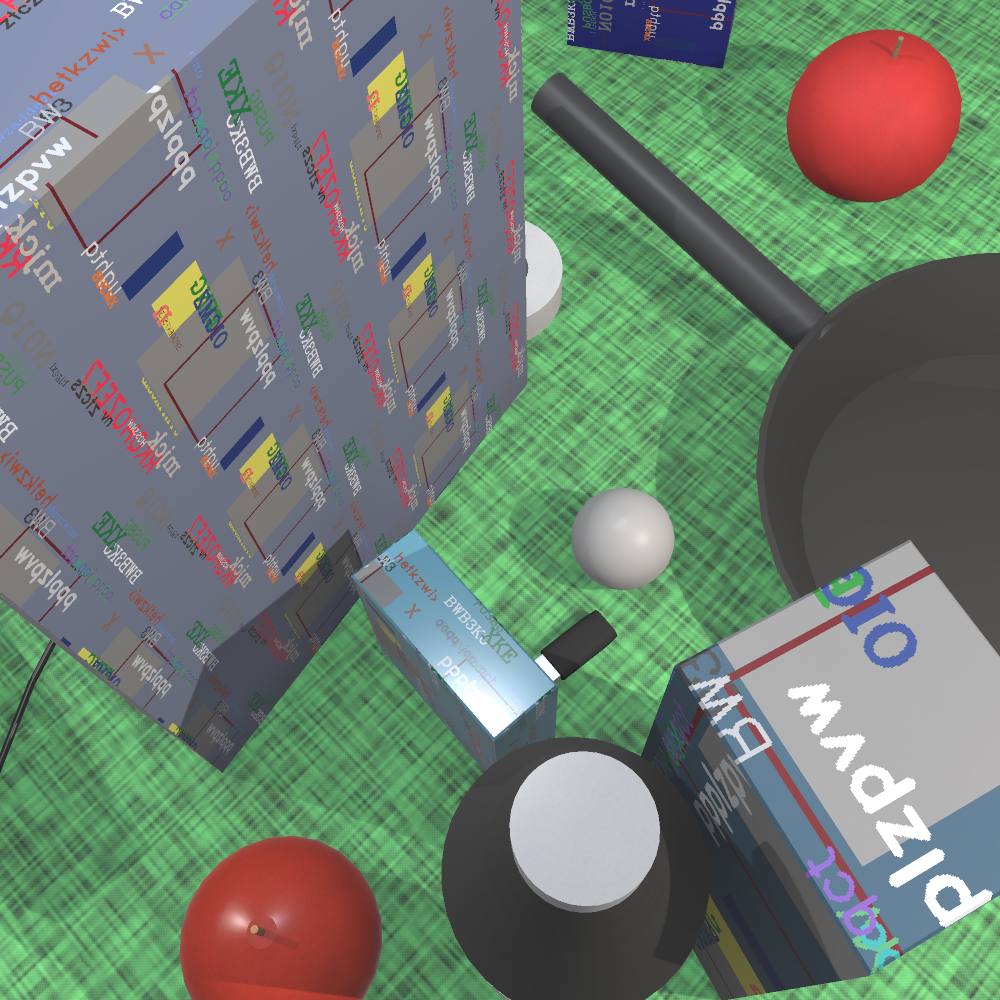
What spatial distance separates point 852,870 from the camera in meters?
0.227

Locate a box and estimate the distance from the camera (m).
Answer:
(456,652), 0.368 m

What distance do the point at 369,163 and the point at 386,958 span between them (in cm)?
28.5

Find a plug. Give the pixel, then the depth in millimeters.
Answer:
[576,646], 446 millimeters

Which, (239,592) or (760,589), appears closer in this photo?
(239,592)

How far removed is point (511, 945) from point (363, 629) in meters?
0.226

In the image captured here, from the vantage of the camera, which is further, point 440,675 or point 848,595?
point 440,675

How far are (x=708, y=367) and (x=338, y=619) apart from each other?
210 millimetres

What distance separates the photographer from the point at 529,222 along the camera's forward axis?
1.745 ft

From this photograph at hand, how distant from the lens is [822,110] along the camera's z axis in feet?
1.661

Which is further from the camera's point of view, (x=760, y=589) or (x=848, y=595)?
(x=760, y=589)

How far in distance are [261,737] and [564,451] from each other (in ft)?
0.599

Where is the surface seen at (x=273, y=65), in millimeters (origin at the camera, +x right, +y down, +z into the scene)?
(-51, -97, 243)

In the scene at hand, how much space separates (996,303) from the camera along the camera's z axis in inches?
19.42

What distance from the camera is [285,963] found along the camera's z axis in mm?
347

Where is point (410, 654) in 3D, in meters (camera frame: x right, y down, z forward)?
(-0.032, 0.055, 0.387)

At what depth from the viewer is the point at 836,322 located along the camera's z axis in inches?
18.61

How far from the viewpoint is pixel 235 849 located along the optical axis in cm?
42.3

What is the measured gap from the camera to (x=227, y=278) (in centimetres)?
26.9
